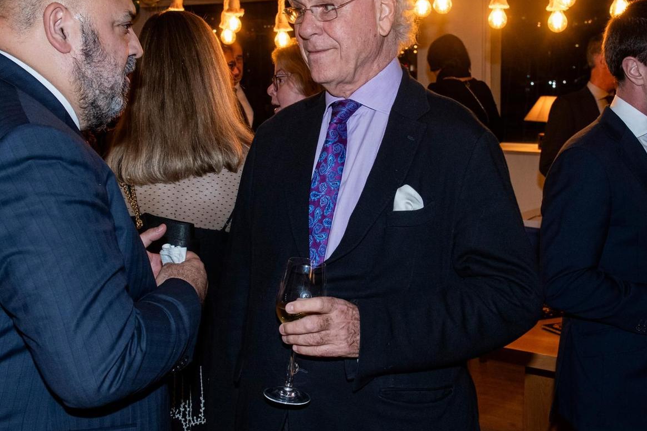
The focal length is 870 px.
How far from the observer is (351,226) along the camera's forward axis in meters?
1.68

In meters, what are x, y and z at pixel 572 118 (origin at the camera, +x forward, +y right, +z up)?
(5.61, 1.63, 0.64)

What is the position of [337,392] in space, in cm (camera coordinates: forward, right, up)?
(167, 3, -34)

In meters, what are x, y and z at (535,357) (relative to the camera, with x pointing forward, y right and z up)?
(3.04, 0.76, -0.51)

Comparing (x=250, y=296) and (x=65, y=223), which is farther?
(x=250, y=296)

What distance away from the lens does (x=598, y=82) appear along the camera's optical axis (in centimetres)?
570

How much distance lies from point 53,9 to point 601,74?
4721 millimetres

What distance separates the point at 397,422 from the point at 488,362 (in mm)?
4407

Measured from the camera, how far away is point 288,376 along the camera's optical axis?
5.52 ft

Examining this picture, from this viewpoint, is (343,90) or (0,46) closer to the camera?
(0,46)

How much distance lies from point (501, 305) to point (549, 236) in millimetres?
669

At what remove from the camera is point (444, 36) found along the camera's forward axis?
20.7ft

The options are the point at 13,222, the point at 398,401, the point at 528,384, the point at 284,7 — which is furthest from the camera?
the point at 284,7

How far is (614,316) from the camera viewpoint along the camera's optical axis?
2135mm

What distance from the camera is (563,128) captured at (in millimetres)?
5620

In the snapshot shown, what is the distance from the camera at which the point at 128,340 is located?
1387 mm

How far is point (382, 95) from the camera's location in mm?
1816

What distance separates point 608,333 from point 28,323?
58.2 inches

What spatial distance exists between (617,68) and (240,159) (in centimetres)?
116

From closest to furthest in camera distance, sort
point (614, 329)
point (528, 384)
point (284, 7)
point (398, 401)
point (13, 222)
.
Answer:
1. point (13, 222)
2. point (398, 401)
3. point (614, 329)
4. point (528, 384)
5. point (284, 7)

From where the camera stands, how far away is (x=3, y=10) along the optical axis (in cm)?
152

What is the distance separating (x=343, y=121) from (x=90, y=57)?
54cm

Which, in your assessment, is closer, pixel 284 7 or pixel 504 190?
pixel 504 190
